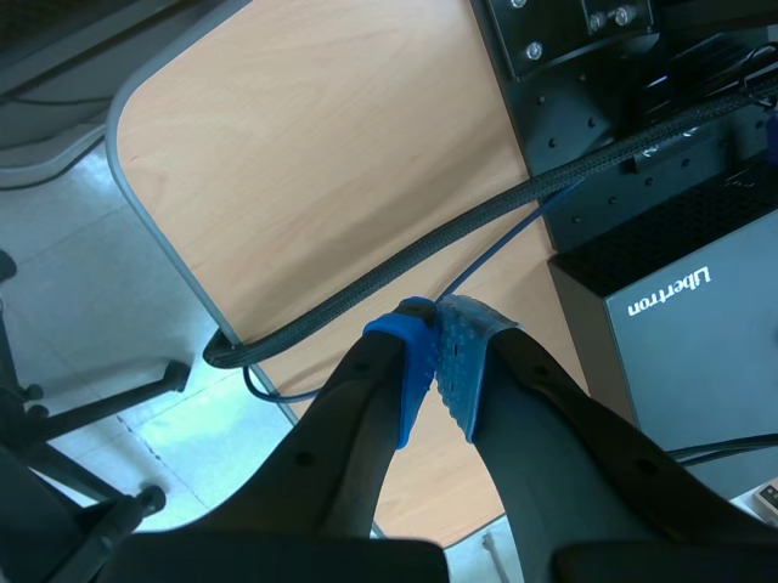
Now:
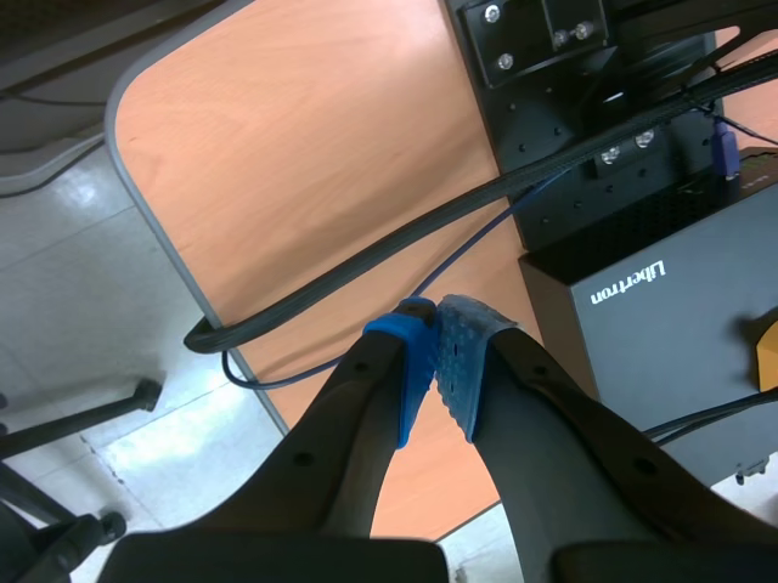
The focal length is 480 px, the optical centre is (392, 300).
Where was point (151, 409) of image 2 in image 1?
[181, 390]
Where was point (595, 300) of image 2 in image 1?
[632, 312]
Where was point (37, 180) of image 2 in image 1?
[54, 169]
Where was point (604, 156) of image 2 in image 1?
[644, 148]
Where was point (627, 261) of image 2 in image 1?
[669, 269]
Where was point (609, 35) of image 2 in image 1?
[654, 21]
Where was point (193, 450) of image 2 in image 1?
[224, 426]
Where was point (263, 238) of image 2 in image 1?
[277, 252]
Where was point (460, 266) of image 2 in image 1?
[485, 271]
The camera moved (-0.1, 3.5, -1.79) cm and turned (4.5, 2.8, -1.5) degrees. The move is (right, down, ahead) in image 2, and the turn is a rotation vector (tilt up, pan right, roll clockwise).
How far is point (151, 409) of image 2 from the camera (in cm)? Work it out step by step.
In image 1: (181, 390)
Lens distortion: small
Without the rotation = (181, 390) rotated by (-4.5, -2.8, 1.5) degrees = (145, 426)
Shift in y = 426 - 409 = 17 px
Pixels from centre = 426 - 300 = 126 px
Depth = (focal length · move down - pixels from centre · move ahead) / shift = (480 · 3.5 - 126 · (-1.79)) / 17 = (1680 - (-225.54)) / 17 = 1905.54 / 17 = 112.1 cm
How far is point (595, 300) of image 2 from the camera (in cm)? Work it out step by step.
In image 1: (632, 312)
Lens distortion: small
Without the rotation = (632, 312) rotated by (-4.5, -2.8, 1.5) degrees = (604, 355)
Shift in y = 355 - 300 = 55 px
Pixels from centre = 355 - 300 = 55 px
Depth = (focal length · move down - pixels from centre · move ahead) / shift = (480 · 3.5 - 55 · (-1.79)) / 55 = (1680 - (-98.45)) / 55 = 1778.45 / 55 = 32.3 cm
